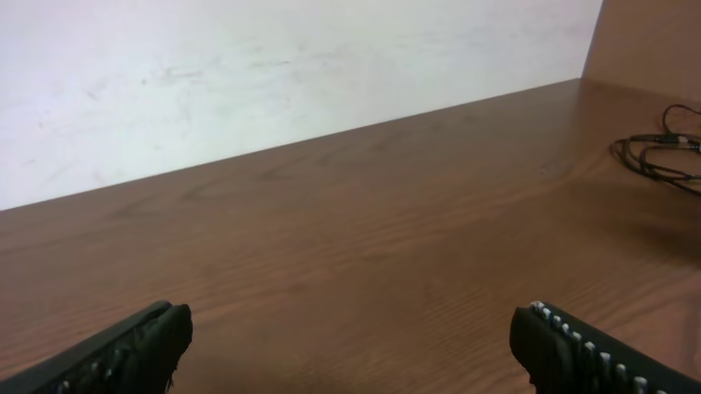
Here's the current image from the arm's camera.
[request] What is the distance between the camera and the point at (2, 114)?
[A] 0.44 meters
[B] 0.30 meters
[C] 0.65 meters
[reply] [A]
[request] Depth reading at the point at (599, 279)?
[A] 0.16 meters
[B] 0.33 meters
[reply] [B]
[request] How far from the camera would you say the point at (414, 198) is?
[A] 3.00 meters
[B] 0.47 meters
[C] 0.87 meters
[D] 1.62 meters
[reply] [B]
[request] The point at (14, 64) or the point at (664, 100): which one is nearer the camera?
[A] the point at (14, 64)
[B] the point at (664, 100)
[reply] [A]
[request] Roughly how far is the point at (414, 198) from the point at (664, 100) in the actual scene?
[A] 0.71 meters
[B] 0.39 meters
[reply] [A]
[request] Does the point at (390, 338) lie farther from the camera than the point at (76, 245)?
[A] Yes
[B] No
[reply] [B]
